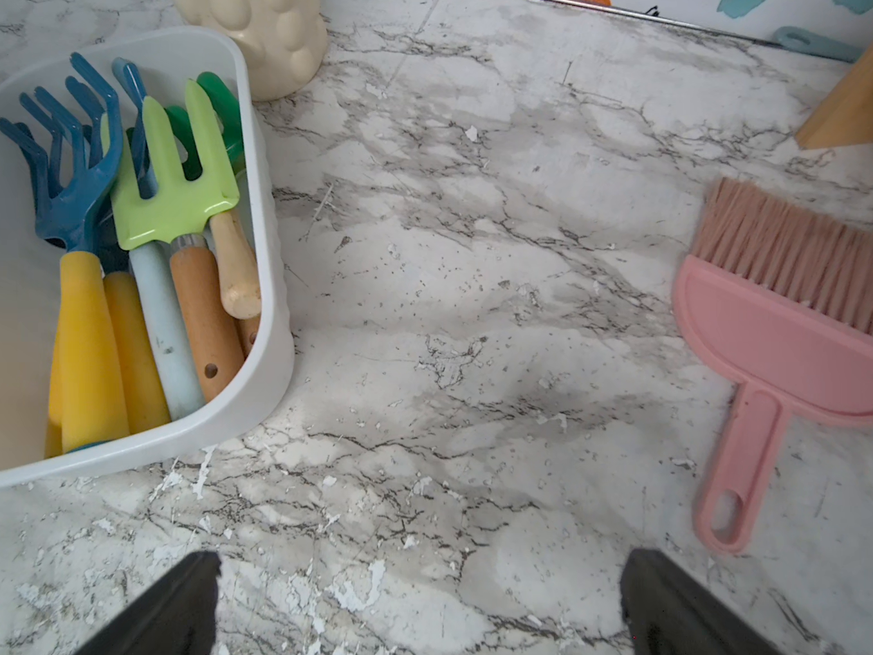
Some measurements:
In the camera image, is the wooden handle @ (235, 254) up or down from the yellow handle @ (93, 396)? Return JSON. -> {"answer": "up"}
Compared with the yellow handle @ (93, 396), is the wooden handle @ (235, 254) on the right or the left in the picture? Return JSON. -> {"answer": "right"}
